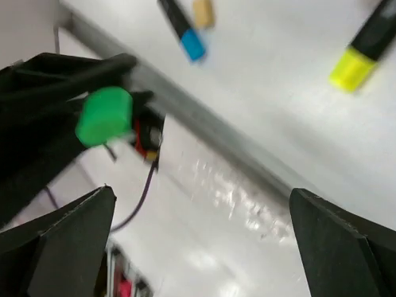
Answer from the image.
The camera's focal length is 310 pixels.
### What is the projected distance from the fingertips to the beige eraser at pixel [203, 10] along the approach direction?
about 28.4 centimetres

### Is the blue-ended highlighter at pixel [182, 23] further left than the gripper is?
yes

### How much more forward travel do the fingers need to be level with the blue-ended highlighter at pixel [182, 23]?
about 30.1 centimetres

### does the gripper's pointing line pass within 2 centimetres of the beige eraser at pixel [203, 10]
no

